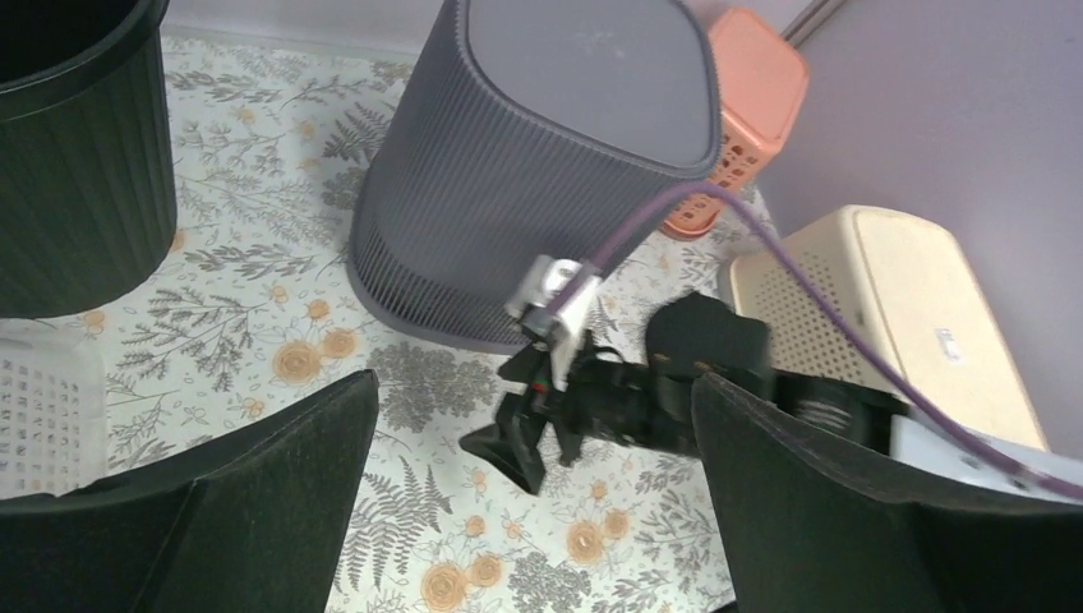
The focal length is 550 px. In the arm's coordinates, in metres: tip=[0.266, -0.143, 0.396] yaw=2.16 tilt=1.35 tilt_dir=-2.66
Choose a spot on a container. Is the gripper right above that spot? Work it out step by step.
Container: at (88, 197)
Spot straight below the gripper: (348, 512)
Offset right in the picture ~ -0.194 m
Offset up in the picture ~ 0.152 m
Picture right, in the arm's axes = (cos(yaw), sin(yaw)) = (cos(2.16), sin(2.16)) = (-0.556, 0.831)
Picture up, in the arm's axes = (-sin(yaw), cos(yaw)) = (-0.831, -0.556)
Move = offset right * picture right + offset up * picture up = -0.194 * (-0.556, 0.831) + 0.152 * (-0.831, -0.556) = (-0.018, -0.246) m
Target = tip + move = (0.266, -0.143) + (-0.018, -0.246) = (0.248, -0.389) m
Distance to move = sqrt((-0.018)**2 + (-0.246)**2) = 0.247 m
Lined up (within 0.02 m)? 0.247 >= 0.02, so no
